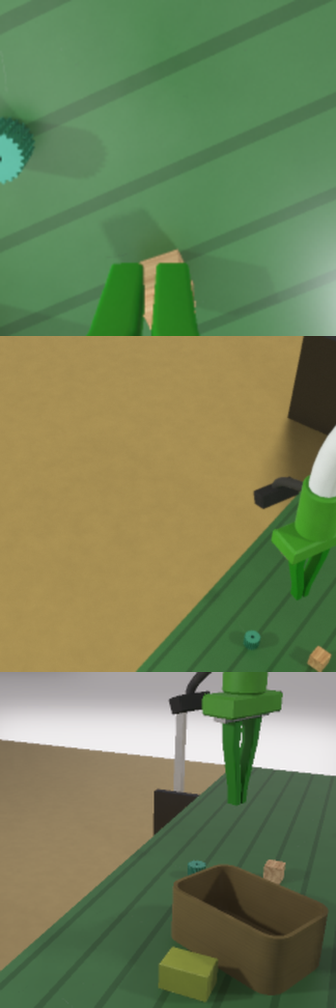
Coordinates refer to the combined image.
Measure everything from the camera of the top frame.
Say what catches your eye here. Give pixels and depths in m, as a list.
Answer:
- gear [3, 142]: 0.208 m

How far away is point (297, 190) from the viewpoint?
24.2cm

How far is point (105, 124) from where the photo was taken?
0.738 ft

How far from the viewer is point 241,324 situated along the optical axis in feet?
0.921

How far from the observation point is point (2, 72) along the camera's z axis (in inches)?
8.38
